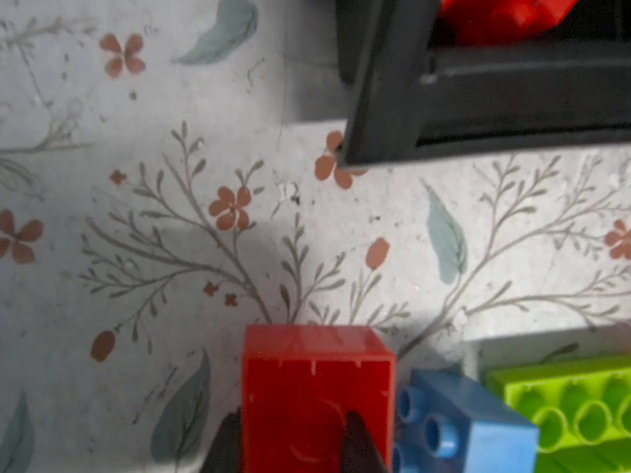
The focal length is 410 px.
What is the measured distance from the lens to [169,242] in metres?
0.114

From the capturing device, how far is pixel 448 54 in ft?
0.271

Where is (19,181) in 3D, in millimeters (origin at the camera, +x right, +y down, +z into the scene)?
(-79, -14, 104)

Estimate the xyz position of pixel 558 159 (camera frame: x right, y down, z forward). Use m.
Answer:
(0.081, -0.025, 0.143)

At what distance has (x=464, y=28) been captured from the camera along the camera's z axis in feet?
0.391

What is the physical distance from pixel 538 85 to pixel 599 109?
0.022m

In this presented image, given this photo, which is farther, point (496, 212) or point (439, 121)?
point (496, 212)

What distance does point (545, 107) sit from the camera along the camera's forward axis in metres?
0.098

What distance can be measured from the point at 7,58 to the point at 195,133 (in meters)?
0.051

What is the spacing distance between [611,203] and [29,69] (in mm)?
186

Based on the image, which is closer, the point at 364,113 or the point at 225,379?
the point at 364,113

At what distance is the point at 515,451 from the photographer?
109 millimetres

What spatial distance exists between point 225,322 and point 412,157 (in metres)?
0.068

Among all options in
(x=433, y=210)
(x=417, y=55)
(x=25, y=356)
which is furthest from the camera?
(x=433, y=210)

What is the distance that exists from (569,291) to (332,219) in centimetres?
8.7

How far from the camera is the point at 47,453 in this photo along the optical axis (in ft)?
0.366

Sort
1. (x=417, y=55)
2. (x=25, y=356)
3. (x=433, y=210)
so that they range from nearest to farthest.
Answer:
(x=417, y=55)
(x=25, y=356)
(x=433, y=210)

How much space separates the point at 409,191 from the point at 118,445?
109 mm

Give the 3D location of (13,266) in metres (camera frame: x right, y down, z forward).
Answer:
(-0.080, 0.007, 0.105)

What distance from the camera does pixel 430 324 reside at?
136 millimetres

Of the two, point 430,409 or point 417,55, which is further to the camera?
point 430,409

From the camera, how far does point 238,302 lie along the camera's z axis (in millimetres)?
121

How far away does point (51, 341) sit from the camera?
0.109 metres
